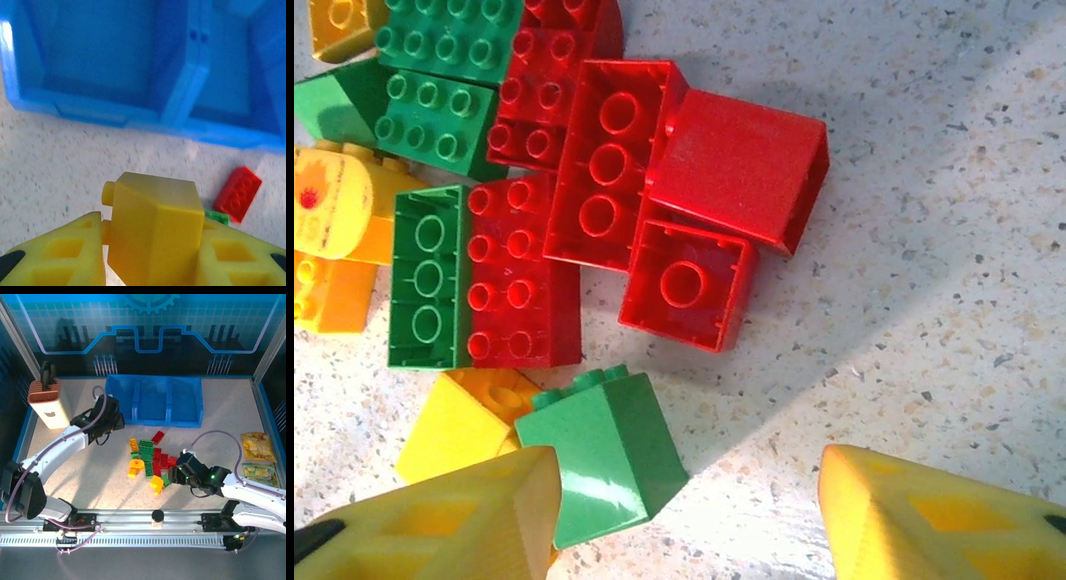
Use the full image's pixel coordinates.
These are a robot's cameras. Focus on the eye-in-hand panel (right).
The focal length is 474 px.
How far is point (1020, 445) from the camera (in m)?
0.12
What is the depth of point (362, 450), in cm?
19.9
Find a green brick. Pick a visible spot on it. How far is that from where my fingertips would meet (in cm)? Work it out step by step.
Where the fingertips would meet: at (688, 470), depth ~ 9.3 cm
Green brick: at (602, 453), depth ~ 12.8 cm
Forward = object depth - fingertip depth = 12.8 - 9.3 = 3.5 cm
Right of the fingertips ~ -2.3 cm
Down from the fingertips ~ 0.8 cm
Total distance = sqrt(forward**2 + right**2 + down**2) = sqrt(3.5**2 + (-2.3)**2 + 0.8**2) = 4.3 cm
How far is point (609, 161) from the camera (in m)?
0.15
